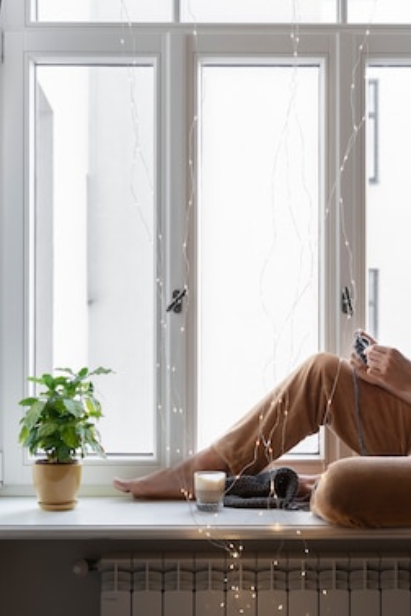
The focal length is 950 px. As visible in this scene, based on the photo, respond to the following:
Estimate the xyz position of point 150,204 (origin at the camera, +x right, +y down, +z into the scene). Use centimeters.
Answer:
(-14, -26, 243)

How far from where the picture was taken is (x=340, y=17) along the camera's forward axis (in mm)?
2393

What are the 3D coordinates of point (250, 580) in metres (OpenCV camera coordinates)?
(0.10, 0.62, 2.14)

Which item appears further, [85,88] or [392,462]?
[85,88]

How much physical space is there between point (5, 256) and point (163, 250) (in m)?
0.40

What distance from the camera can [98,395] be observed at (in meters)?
2.46

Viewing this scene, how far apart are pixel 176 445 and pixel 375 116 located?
3.20 ft

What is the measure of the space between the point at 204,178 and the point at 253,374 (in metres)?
0.51

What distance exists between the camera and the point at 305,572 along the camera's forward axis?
214cm

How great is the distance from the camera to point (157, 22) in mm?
2415

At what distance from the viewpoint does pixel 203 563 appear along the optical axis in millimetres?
2159

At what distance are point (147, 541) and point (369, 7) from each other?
143 centimetres

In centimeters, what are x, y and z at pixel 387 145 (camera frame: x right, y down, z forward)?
(46, -41, 241)

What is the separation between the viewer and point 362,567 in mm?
2127

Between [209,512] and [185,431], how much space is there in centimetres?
29

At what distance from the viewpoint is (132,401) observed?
8.03ft

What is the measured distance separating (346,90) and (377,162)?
20 centimetres

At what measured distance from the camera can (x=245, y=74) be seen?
96.1 inches

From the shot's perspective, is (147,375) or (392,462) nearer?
(392,462)

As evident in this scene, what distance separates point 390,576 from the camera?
212 cm

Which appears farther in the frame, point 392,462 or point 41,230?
point 41,230
